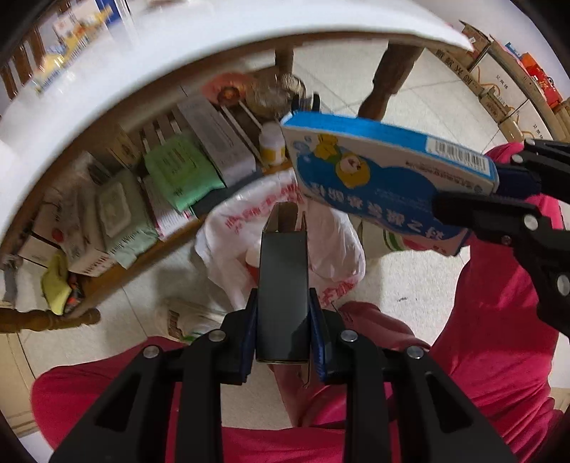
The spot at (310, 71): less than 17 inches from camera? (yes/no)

no

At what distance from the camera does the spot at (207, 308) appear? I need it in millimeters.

520 millimeters

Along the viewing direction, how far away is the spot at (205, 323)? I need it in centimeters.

44.7 centimeters

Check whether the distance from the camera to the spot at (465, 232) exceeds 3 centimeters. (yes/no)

yes

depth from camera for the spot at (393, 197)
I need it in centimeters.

10.0 centimeters

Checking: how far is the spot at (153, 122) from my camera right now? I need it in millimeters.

452 millimeters

